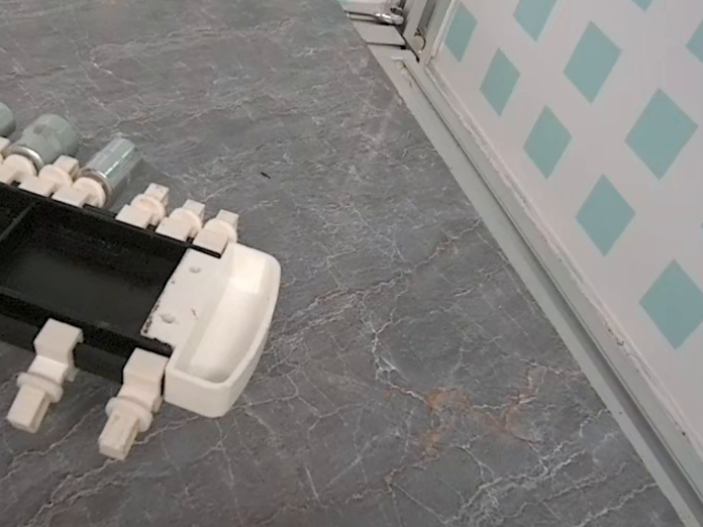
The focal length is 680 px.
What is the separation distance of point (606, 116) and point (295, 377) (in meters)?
0.232

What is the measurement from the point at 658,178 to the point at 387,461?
0.680 ft

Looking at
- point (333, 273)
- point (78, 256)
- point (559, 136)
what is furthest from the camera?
point (559, 136)

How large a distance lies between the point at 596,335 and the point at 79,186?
0.244 metres

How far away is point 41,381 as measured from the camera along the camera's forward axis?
161mm

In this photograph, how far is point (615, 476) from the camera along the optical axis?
253 millimetres

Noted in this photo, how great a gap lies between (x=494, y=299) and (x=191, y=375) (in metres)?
0.163

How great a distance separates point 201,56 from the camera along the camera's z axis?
14.50 inches

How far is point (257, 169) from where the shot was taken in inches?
12.31

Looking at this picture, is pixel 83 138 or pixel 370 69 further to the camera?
pixel 370 69

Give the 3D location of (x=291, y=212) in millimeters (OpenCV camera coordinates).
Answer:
(-29, -21, 299)

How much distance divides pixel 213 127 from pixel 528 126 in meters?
0.199

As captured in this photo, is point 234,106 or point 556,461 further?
point 234,106

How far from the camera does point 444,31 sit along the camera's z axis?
1.631 ft

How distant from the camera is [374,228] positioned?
31.0cm

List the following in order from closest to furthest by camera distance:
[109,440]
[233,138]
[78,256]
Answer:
1. [109,440]
2. [78,256]
3. [233,138]

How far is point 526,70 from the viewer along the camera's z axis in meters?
0.426

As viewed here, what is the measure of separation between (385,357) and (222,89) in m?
0.170

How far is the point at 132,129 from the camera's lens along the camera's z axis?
12.03 inches

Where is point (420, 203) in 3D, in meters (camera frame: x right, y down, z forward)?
(0.030, -0.027, 0.335)

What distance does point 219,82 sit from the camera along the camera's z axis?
355 millimetres

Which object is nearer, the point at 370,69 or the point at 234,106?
the point at 234,106

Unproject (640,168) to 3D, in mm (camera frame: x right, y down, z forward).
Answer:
(138, -43, 358)
